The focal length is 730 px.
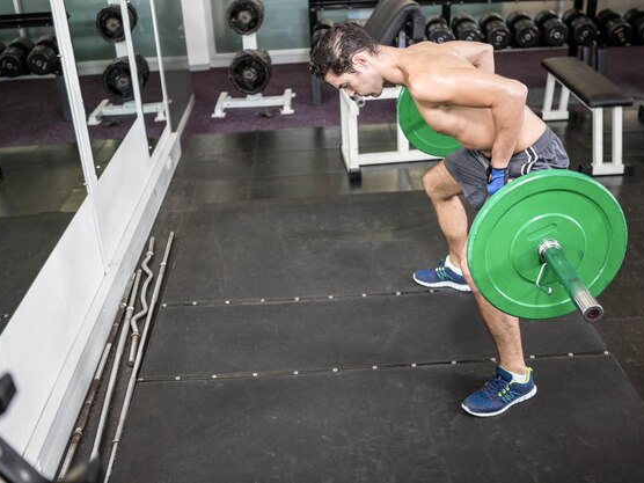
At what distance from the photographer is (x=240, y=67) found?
4.69 metres

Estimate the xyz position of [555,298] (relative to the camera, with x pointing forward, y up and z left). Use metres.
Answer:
(1.87, -0.15, -0.60)

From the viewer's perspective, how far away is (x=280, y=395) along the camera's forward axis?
223 centimetres

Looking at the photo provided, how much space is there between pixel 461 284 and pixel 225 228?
1132mm

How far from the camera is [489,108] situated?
6.42ft

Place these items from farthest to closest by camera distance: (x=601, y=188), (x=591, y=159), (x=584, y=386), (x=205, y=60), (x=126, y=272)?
1. (x=205, y=60)
2. (x=591, y=159)
3. (x=126, y=272)
4. (x=584, y=386)
5. (x=601, y=188)

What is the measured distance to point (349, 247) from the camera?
10.1 feet

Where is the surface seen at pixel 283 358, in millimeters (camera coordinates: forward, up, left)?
(2399, -385, 127)

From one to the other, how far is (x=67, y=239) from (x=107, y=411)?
598 millimetres

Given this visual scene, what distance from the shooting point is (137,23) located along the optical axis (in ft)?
11.7

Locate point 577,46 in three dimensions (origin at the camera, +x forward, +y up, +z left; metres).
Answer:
(5.17, 1.39, -1.82)

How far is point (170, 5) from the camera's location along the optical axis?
4397 millimetres

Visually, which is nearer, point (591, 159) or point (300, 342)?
point (300, 342)

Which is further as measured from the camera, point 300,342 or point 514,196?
point 300,342

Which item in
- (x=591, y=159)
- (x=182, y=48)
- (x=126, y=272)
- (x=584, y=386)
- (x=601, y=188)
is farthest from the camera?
(x=182, y=48)

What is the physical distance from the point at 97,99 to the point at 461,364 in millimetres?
1706

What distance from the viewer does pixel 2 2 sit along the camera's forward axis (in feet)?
7.57

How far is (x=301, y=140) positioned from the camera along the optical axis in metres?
4.41

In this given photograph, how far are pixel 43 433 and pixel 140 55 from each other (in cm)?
212

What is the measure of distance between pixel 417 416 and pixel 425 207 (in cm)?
143

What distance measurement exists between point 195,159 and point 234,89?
4.38ft

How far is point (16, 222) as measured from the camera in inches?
88.8

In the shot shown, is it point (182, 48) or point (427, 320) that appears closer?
point (427, 320)
